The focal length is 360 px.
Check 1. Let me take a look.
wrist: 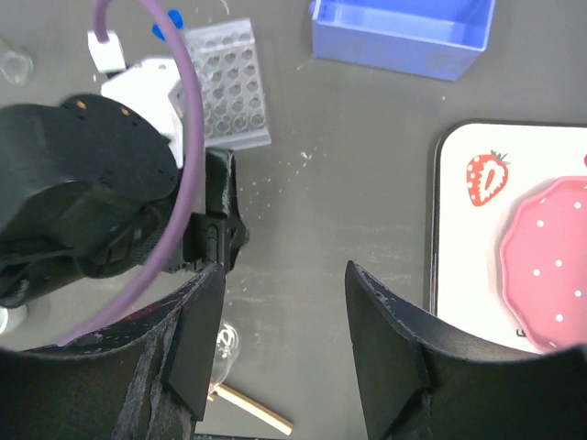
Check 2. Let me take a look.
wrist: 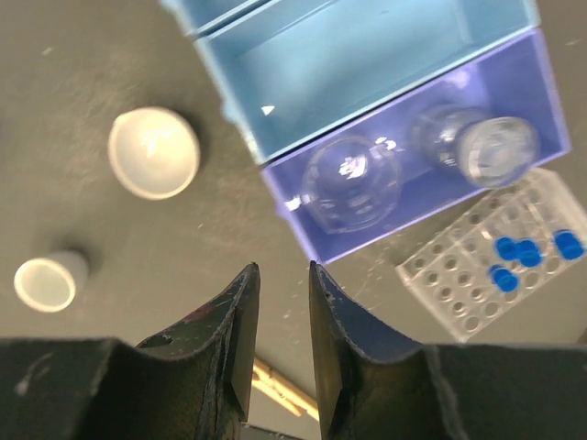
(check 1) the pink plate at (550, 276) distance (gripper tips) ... 35 centimeters
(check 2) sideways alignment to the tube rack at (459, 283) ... Right 14 centimeters
